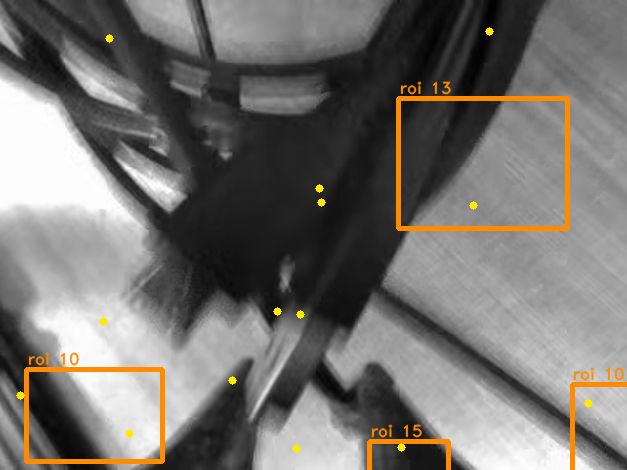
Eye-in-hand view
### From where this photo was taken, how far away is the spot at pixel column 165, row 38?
26.2cm

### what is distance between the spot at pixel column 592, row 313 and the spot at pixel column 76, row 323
30.2cm

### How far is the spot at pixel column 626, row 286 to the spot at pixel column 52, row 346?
34.1cm

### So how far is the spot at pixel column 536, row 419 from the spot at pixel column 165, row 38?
29.3cm

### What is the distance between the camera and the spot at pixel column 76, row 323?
28.6cm

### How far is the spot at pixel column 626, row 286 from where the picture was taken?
18.3cm

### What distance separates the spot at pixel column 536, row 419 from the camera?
19.4cm

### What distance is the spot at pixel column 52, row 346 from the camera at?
29.3cm

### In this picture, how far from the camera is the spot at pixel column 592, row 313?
18.7cm

